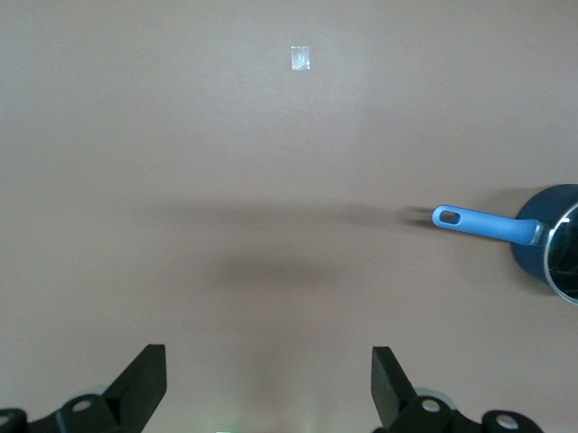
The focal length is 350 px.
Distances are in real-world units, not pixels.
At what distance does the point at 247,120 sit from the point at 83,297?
0.382 meters

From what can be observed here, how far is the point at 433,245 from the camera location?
0.552 m

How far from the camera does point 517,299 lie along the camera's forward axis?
22.76 inches

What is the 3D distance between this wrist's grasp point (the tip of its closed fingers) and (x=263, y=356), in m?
0.459

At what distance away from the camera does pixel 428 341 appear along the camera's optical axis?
1.939 feet

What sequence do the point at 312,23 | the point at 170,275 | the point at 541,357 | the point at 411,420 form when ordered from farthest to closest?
the point at 541,357, the point at 170,275, the point at 312,23, the point at 411,420

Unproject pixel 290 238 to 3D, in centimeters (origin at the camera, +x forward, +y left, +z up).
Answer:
(54.2, 0.2, -2.8)

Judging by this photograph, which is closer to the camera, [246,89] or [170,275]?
[246,89]

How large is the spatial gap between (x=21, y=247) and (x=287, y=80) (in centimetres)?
47.6

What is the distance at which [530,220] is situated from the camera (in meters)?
0.470

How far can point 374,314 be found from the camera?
1.890 ft

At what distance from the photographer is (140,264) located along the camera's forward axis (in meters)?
0.545

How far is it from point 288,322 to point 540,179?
0.453m

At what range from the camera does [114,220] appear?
1.730 feet

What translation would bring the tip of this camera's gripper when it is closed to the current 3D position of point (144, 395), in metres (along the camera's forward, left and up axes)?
(-0.035, 0.045, -0.003)

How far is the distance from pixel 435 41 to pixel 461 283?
14.57 inches

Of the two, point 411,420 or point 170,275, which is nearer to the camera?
point 411,420

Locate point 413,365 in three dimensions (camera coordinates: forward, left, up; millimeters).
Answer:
(601, -210, -251)

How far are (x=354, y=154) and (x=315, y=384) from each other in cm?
39.6

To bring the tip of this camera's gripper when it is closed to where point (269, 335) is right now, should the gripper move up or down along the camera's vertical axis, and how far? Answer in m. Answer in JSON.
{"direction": "down", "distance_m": 0.128}

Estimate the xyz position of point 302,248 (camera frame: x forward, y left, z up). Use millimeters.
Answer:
(546, -17, -44)

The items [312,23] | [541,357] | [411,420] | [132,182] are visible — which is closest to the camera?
[411,420]

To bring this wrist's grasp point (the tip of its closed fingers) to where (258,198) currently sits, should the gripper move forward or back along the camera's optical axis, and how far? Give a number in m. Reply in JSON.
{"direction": "forward", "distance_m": 0.361}

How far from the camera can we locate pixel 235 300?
0.564 meters

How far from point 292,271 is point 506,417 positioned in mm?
464

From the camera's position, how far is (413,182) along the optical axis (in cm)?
52.7

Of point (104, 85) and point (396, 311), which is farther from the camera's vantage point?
point (396, 311)
